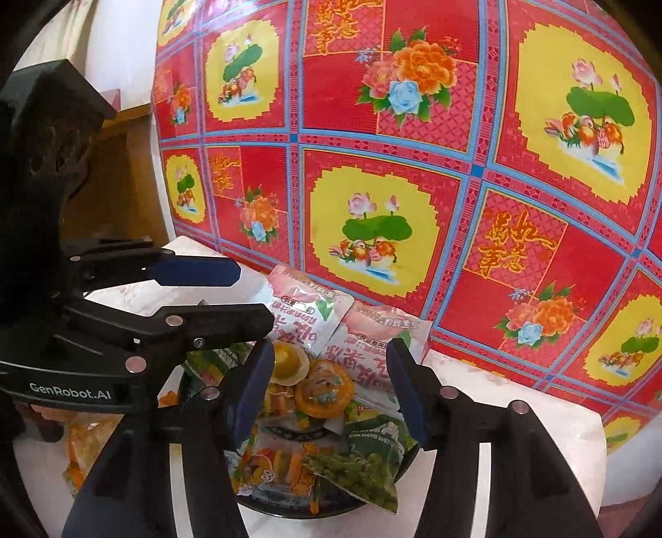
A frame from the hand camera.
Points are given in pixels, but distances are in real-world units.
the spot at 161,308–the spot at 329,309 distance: 124 mm
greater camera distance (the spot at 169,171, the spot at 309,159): the spot at 169,171
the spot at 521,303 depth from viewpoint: 158 mm
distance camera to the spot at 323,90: 155 mm
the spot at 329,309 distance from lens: 189 mm
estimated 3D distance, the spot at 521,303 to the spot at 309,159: 209 mm
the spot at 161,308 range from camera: 84 mm
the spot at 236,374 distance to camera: 86 mm
